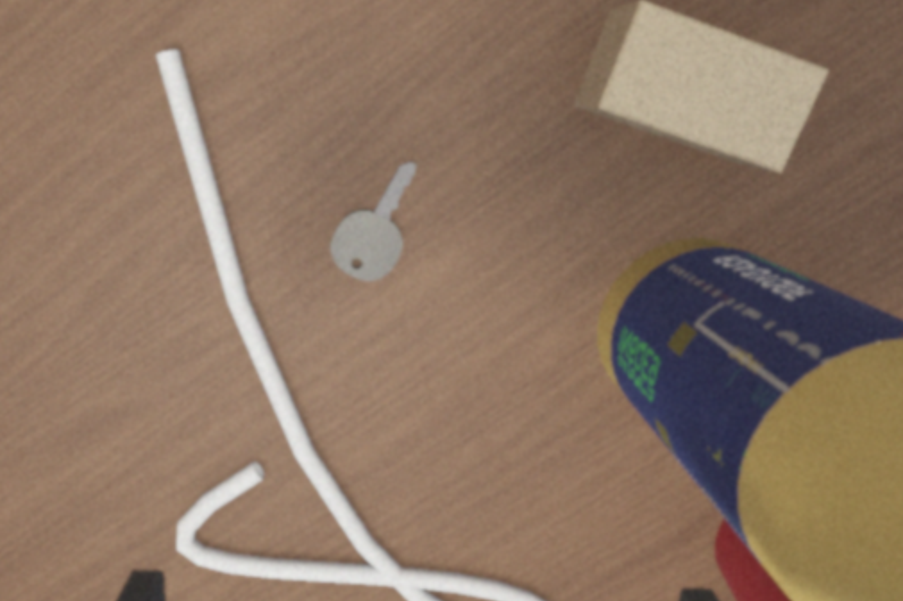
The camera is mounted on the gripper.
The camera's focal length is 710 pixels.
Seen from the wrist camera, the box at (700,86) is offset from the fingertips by 83mm right.
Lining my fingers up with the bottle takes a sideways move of 75mm right.
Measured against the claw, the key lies left.
